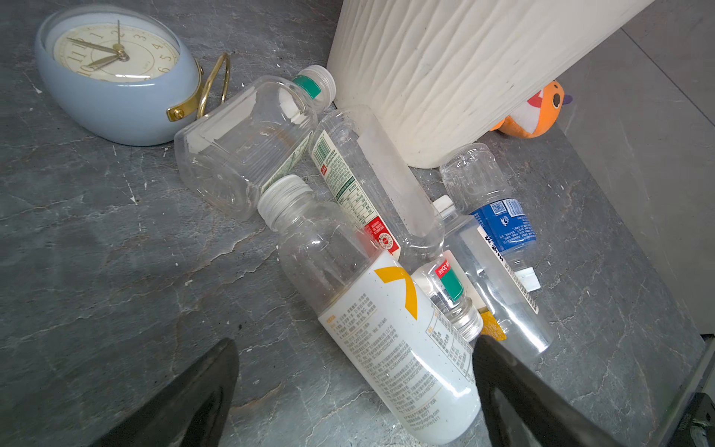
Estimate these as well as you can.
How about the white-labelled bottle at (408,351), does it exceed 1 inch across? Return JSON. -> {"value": true}
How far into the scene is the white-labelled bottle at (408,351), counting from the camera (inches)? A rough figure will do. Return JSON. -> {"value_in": 6}
